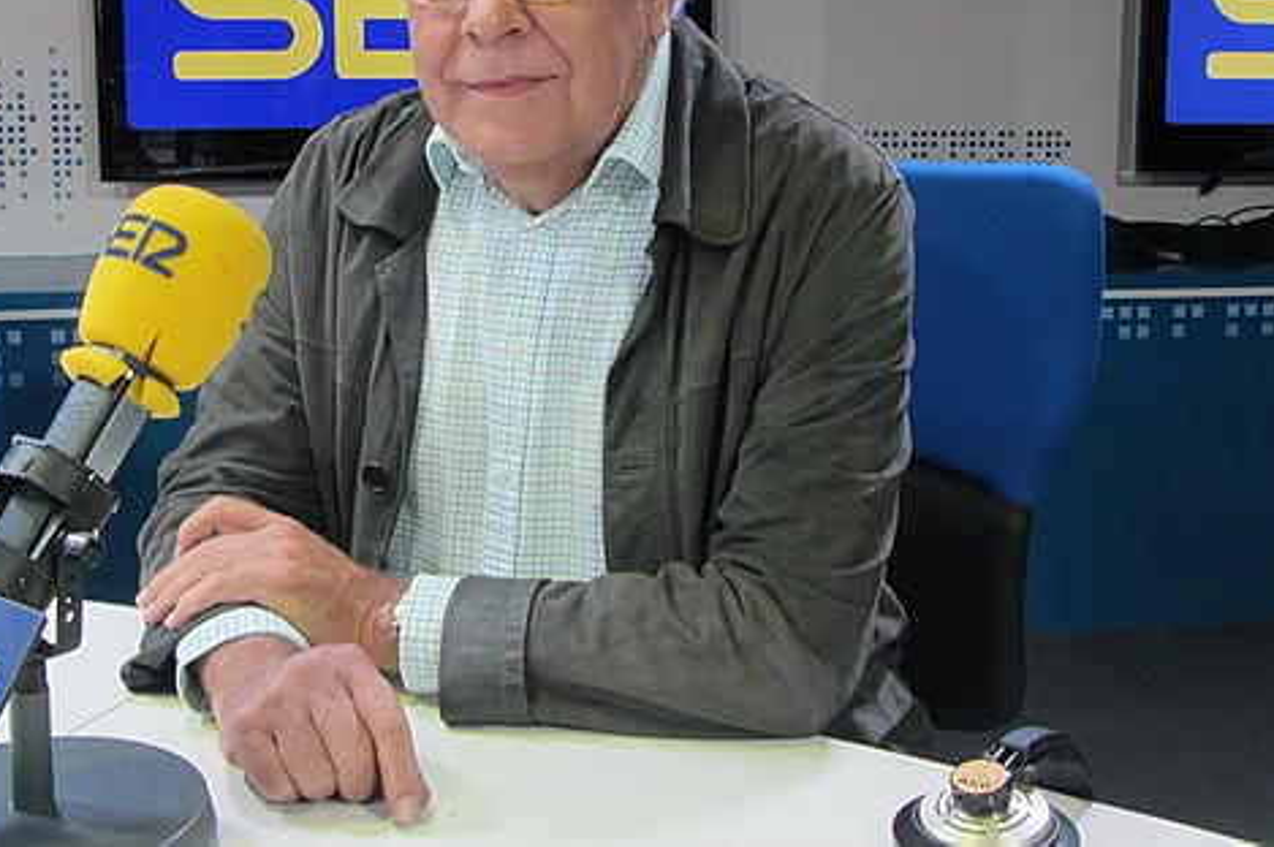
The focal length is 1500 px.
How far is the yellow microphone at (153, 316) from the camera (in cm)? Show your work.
Edges: (235, 204), (138, 407)
Physical size across the line of sight: about 11.9 cm
Size in the image = sqrt((235 - 138)^2 + (407 - 204)^2) = 225 px
Depth = focal length * physical size / size in the image = 1500 * 11.9 / 225 = 79.3 cm
